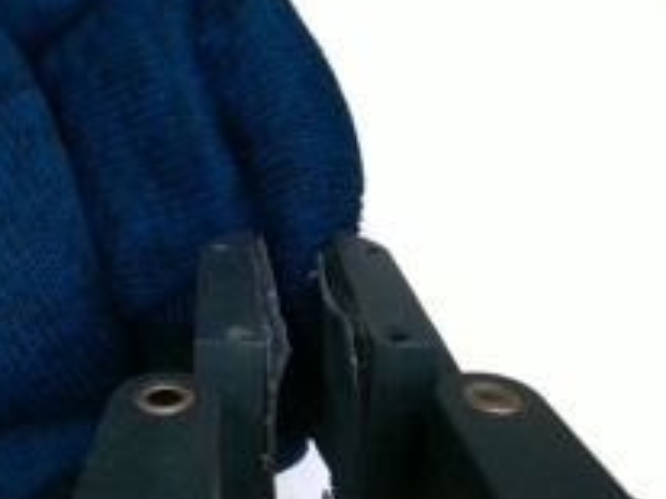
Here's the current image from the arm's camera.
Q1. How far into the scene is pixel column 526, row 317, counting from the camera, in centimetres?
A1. 21.6 cm

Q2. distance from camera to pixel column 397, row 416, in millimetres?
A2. 79 mm

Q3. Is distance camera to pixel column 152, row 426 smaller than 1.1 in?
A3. No

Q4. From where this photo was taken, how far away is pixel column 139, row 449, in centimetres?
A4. 6.2 cm

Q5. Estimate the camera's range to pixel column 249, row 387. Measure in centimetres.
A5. 7.7 cm

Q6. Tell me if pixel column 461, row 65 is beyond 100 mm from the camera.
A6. Yes

